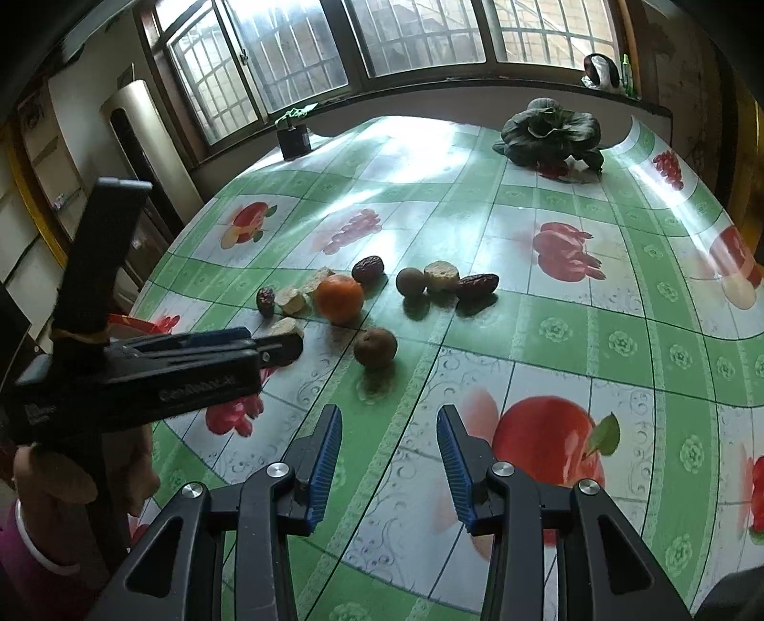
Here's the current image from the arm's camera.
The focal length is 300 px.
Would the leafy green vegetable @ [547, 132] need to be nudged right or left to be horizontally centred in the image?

left

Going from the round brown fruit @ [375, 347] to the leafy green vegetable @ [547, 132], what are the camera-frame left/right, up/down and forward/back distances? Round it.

right 24 centimeters; up 30 centimeters; forward 12 centimeters

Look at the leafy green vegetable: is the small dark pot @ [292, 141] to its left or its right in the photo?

left

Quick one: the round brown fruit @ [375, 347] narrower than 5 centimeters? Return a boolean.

true

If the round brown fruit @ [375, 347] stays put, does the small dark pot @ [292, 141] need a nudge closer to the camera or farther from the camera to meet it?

closer

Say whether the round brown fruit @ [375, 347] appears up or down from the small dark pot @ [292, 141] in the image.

down

